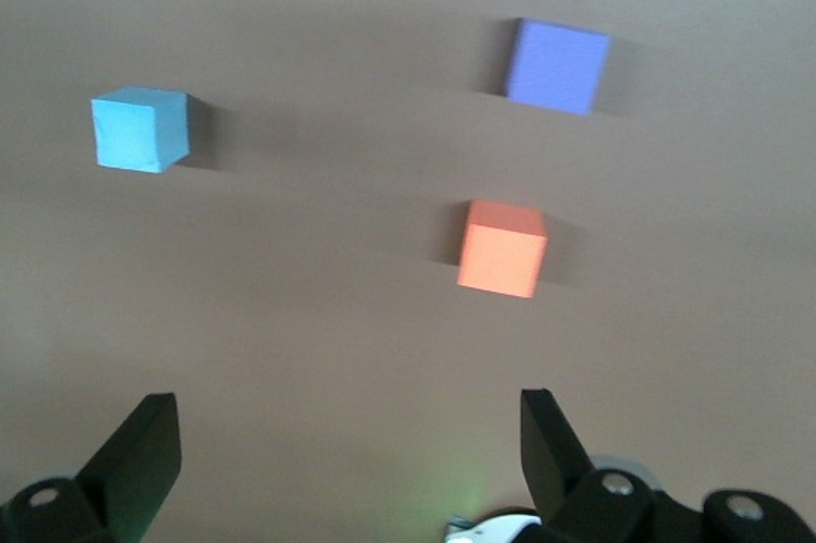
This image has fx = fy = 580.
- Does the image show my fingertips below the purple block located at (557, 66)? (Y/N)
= Y
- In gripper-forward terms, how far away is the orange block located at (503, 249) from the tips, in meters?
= 0.326
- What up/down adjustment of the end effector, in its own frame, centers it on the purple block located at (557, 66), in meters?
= up: 0.119
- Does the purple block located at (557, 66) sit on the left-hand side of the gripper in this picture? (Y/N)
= N
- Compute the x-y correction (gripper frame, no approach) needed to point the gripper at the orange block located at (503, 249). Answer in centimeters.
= right: 11.2 / down: 2.9
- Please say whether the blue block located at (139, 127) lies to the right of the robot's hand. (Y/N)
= N
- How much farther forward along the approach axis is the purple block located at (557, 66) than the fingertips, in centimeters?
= 27.9
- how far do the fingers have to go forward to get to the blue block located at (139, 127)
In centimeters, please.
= 34.6
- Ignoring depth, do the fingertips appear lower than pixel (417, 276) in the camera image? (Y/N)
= Y
